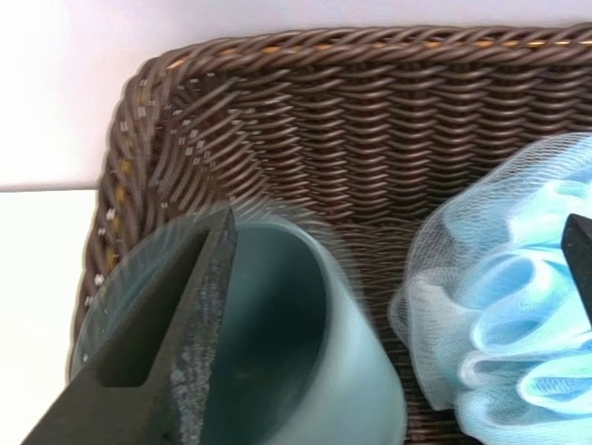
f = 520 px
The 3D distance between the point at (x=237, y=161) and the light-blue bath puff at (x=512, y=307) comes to fourteen centimetres.
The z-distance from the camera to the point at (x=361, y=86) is twenty-one centimetres.
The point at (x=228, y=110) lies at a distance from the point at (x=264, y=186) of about five centimetres.
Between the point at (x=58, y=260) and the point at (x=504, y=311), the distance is twenty-four centimetres.
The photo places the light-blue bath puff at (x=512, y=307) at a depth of fifteen centimetres.
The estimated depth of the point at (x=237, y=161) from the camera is twenty-four centimetres.
